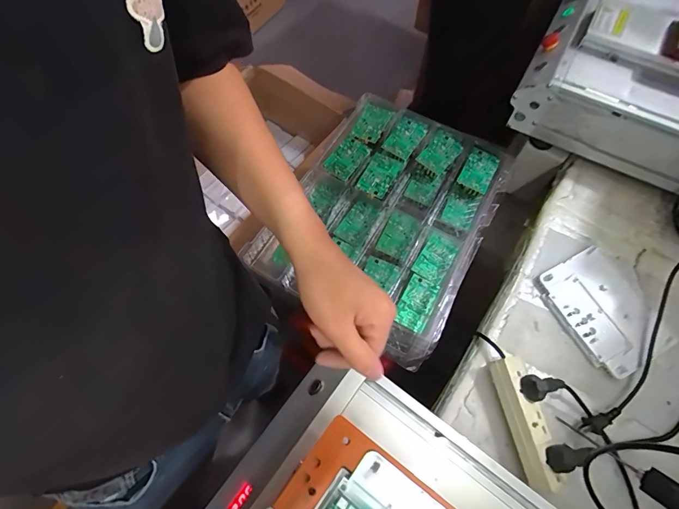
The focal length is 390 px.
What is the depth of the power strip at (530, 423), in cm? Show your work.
Endpoints: (506, 356), (552, 493)
Physical size ≈ 19.8 cm
Apparent size = √((552 - 506)² + (493 - 356)²) = 145 px
Distance = focal length × physical size / apparent size = 390 × 19.8 / 145 = 53.3 cm
